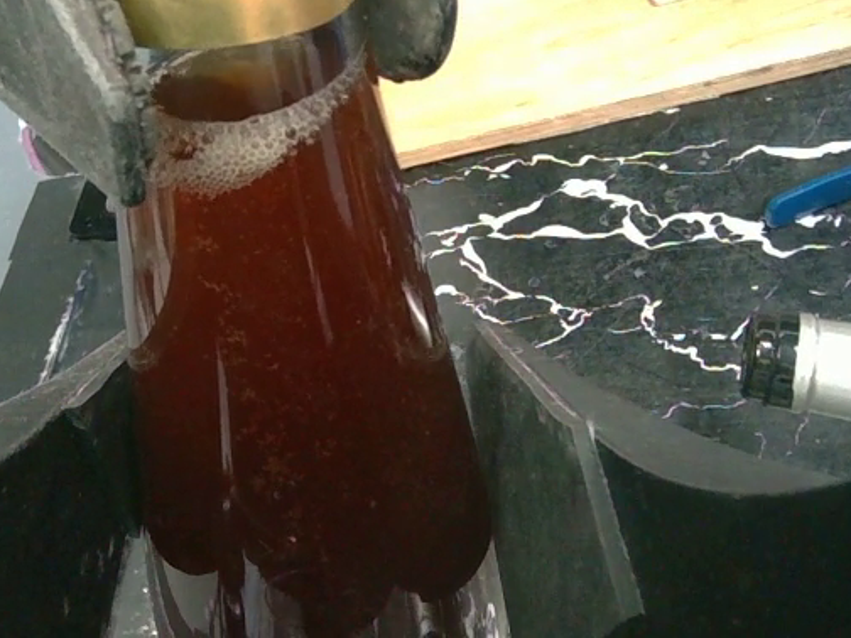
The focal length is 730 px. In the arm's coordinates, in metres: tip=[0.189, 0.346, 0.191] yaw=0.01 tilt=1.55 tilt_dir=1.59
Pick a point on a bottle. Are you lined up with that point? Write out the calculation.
Bottle: pixel (314, 495)
Spot straight below the gripper: (445, 563)
Error right in the picture ≈ 0.007 m, after correcting for the viewing angle (in raw pixels, the point is left of the landing spot)
Error up in the picture ≈ -0.043 m, after correcting for the viewing angle (in raw pixels, the point is above the landing spot)
Picture right, in the arm's axes = (cos(yaw), sin(yaw)) = (cos(0.01), sin(0.01)) = (1.000, 0.010)
Picture up, in the arm's axes = (-sin(yaw), cos(yaw)) = (-0.010, 1.000)
Move = error right * picture right + error up * picture up = 0.007 * (1.000, 0.010) + (-0.043) * (-0.010, 1.000) = (0.007, -0.043) m
New position = tip + move = (0.189, 0.346) + (0.007, -0.043) = (0.196, 0.303) m
Length of the move = sqrt(0.007^2 + (-0.043)^2) = 0.044 m
Lined up (within 0.02 m)? 0.044 >= 0.02, so no
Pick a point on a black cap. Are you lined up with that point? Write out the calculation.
Black cap: pixel (772, 329)
Spot straight below the gripper: (445, 563)
Error right in the picture ≈ 0.110 m
Error up in the picture ≈ 0.030 m
Picture right, in the arm's axes = (cos(yaw), sin(yaw)) = (cos(0.01), sin(0.01)) = (1.000, 0.010)
Picture up, in the arm's axes = (-sin(yaw), cos(yaw)) = (-0.010, 1.000)
Move = error right * picture right + error up * picture up = 0.110 * (1.000, 0.010) + 0.030 * (-0.010, 1.000) = (0.110, 0.031) m
New position = tip + move = (0.189, 0.346) + (0.110, 0.031) = (0.299, 0.377) m
Length of the move = sqrt(0.110^2 + 0.031^2) = 0.114 m
Lined up (within 0.02 m)? 0.114 >= 0.02, so no
